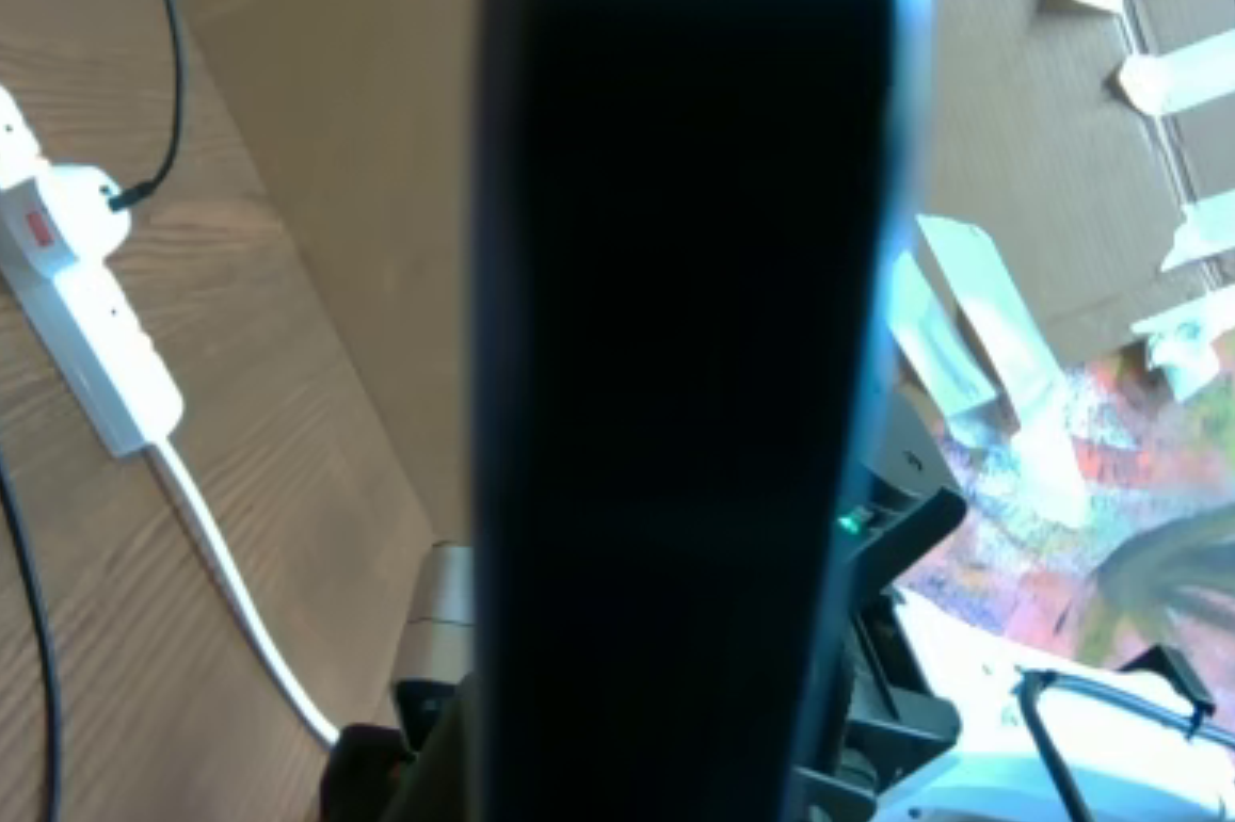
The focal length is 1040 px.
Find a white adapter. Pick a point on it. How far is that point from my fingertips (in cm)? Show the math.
Where the fingertips would meet: pixel (525, 725), depth ≈ 9.5 cm
White adapter: pixel (39, 212), depth ≈ 50.3 cm
Forward = object depth - fingertip depth = 50.3 - 9.5 = 40.8 cm
Right of the fingertips ≈ -24.0 cm
Down from the fingertips ≈ -10.4 cm
Distance = √(forward² + right² + down²) = √(40.8² + (-24.0)² + (-10.4)²) = 48.5 cm
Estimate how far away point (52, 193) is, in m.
0.506
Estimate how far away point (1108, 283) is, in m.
0.906
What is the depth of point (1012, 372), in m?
0.931
